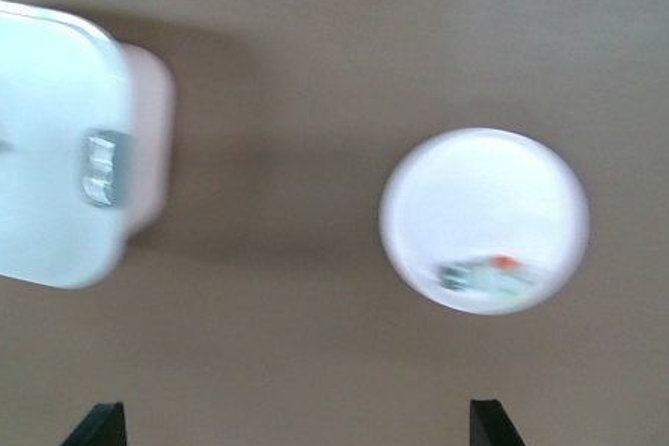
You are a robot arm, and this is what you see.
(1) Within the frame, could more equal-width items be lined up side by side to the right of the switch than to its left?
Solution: no
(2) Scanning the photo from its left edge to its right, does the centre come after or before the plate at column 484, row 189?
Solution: before
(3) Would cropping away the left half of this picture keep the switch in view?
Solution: yes
